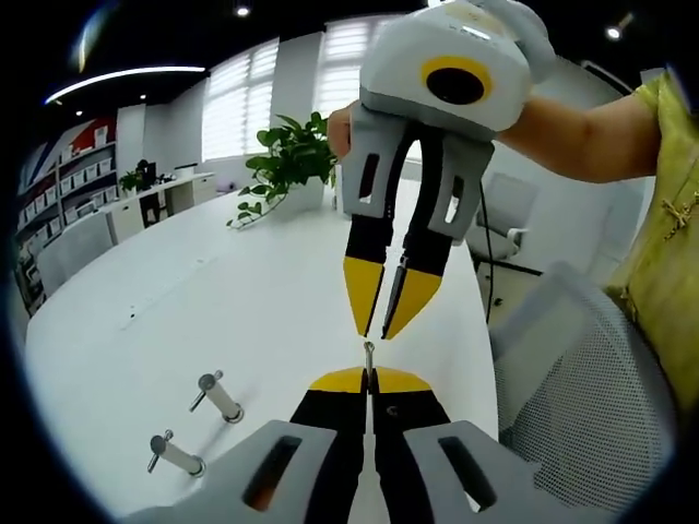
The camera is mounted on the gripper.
### how far is the potted plant at (289, 164) from pixel (304, 297) in real life
A rough figure will do.
49cm

### How far back from the lens is the potted plant at (289, 164)? A rough figure will do.
I'd say 65cm.

### Quick one: depth of pixel (304, 297)? A rough figure will do.
Looks like 37cm.

### Which object, pixel (427, 379) or pixel (305, 133), has more distance to the camera?
My answer is pixel (305, 133).

### Pixel (202, 120) is less than 100cm from camera, true?
no

### By how much does the camera's distance to pixel (205, 200) exceed its distance to pixel (241, 252)? A rough figure will do.
It's 199cm farther away.

### I need the actual distance from pixel (452, 283) to pixel (427, 379), not the on-screen one. A rough figure will do.
The distance is about 24cm.

### How far is pixel (452, 283) from me, looking through this camera? A rough figure will do.
I'd say 43cm.

